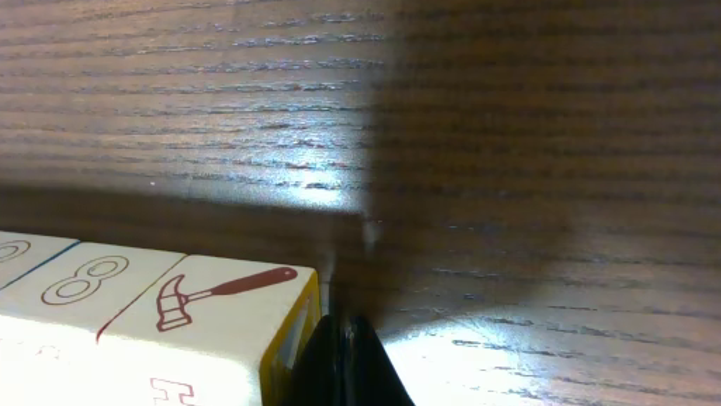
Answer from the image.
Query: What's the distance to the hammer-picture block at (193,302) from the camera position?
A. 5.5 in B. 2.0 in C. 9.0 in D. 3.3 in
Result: D. 3.3 in
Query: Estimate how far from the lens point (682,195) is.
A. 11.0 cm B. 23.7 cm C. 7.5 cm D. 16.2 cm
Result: C. 7.5 cm
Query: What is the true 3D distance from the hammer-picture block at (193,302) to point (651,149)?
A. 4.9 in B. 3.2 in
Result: B. 3.2 in
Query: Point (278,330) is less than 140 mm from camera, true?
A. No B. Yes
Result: B. Yes
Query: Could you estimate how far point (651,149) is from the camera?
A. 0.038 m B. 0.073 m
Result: B. 0.073 m
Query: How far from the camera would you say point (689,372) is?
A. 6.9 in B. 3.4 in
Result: B. 3.4 in
